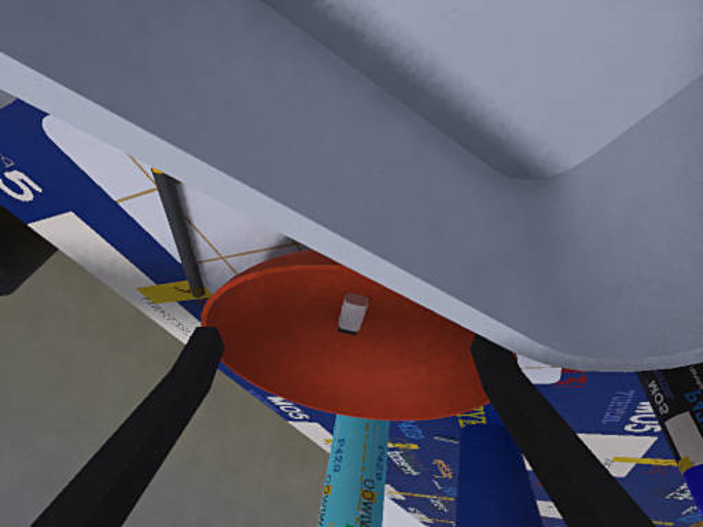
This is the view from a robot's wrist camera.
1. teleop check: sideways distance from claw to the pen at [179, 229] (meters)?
left 0.101 m
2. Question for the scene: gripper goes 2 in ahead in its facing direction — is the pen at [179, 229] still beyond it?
yes
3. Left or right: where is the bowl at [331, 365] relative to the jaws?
left
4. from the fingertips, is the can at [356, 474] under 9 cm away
no
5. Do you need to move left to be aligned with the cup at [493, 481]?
no
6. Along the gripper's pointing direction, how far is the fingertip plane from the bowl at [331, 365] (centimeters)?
7.8 cm
